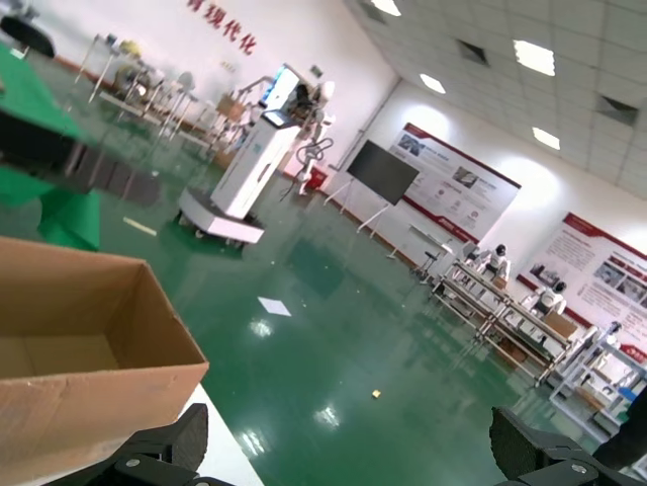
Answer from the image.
(1) Does the camera see the point at (280, 143) from a shorter distance than the point at (565, 77)?
Solution: Yes.
(2) I'm wondering how far the point at (565, 77) is from the point at (273, 194). Report lengths in meters. Just the number.
Solution: 4.30
(3) Is it the point at (341, 26) or the point at (75, 99) that's farther from the camera?
Solution: point at (341, 26)
(4) From where this photo was taken, how far away is the point at (273, 194) (meters)? Just the number.
Solution: 6.29
(5) Check: the point at (3, 267) nearer than 0.2 m to camera?
Solution: No.
(6) What depth would a depth sensor at the camera report for the point at (544, 155) (meters)? Just the number.
Solution: 7.38
(7) What is the Euclidean distance between the point at (544, 155) and the point at (280, 143) (meters)? Just the number.
Solution: 6.22
